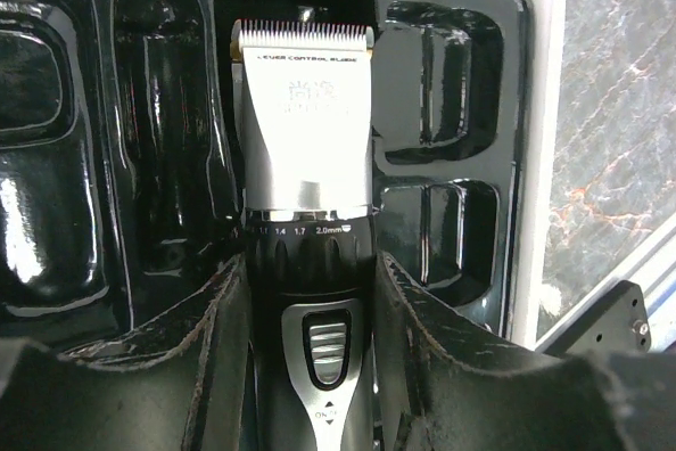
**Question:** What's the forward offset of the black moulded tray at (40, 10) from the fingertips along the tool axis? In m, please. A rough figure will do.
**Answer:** ~0.03 m

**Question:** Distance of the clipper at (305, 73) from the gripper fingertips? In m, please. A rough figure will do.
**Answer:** ~0.06 m

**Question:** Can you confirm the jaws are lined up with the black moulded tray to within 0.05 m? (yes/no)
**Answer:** no

